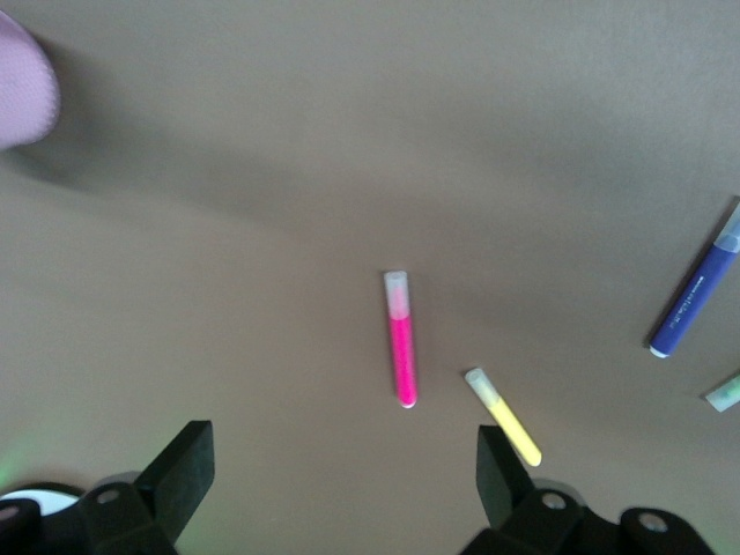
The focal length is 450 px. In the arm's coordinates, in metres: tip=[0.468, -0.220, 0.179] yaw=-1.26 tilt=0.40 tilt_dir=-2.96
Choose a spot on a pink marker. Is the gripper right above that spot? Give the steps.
Pink marker: pixel (397, 282)
Where the gripper would land: (371, 251)
Gap right in the picture ≈ 0.019 m
Gap up in the picture ≈ -0.023 m
Picture right, in the arm's axes = (cos(yaw), sin(yaw)) = (cos(-1.26), sin(-1.26)) = (0.306, -0.952)
Picture up, in the arm's axes = (-sin(yaw), cos(yaw)) = (0.952, 0.306)
Move = gap right · picture right + gap up · picture up = 0.019 · (0.306, -0.952) + (-0.023) · (0.952, 0.306) = (-0.016, -0.025) m
New position = tip + move = (0.468, -0.220) + (-0.016, -0.025) = (0.452, -0.245) m
Length of the move = √((-0.016)² + (-0.025)²) = 0.030 m
Lined up (within 0.02 m)? 0.030 ≥ 0.02, so no
